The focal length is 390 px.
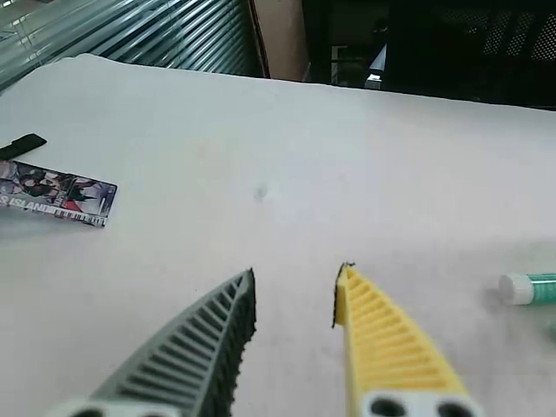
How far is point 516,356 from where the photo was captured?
235 mm

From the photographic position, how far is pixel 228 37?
102.7 cm

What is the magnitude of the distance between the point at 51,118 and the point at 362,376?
47.3 centimetres

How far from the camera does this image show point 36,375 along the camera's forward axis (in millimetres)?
240

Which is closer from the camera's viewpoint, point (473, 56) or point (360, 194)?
point (360, 194)

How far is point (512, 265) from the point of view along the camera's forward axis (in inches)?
11.09

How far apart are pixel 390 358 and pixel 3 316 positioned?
0.284 m

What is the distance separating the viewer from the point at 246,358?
0.242m

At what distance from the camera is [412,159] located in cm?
37.1

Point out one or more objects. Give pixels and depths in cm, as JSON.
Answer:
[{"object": "white-capped teal marker", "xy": [530, 287], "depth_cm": 24.9}, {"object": "printed card", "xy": [57, 201], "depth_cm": 32.9}]

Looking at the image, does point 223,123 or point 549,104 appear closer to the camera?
point 223,123

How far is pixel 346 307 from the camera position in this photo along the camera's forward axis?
0.112 meters

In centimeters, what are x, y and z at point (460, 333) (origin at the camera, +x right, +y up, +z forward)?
(11.4, -7.9, 24.7)

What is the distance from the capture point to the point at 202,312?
105 mm

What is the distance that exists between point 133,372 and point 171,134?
35.9 centimetres

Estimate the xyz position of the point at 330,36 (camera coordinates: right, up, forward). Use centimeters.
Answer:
(21.1, 68.3, 158.0)

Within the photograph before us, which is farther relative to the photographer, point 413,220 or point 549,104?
point 549,104

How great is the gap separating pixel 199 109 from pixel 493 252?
0.328 m
